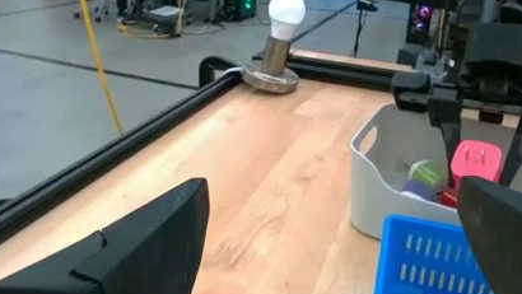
If the gripper shifted slightly left, as seen from its camera, would its distance to the pink plug located at (472, 161) become smaller or larger?
Options: smaller | larger
larger
Which side of the photo is the blue basket located at (442, 266) on, right or left?
Options: left | right
right
